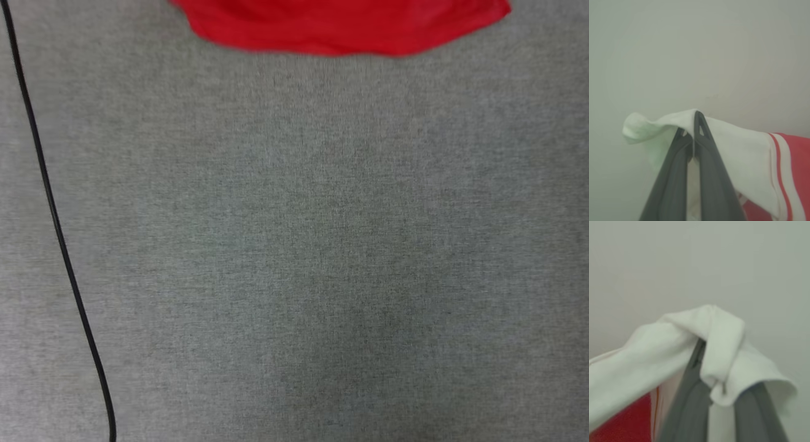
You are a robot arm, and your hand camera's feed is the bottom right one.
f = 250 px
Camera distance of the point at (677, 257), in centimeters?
approximately 28.8 centimeters
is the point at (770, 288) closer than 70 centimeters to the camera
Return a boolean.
true
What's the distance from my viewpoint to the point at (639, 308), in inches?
approximately 12.7 inches
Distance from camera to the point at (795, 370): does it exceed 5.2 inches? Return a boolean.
true
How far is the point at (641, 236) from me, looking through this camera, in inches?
approximately 11.3 inches
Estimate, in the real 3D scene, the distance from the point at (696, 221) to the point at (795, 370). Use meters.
approximately 0.216 meters
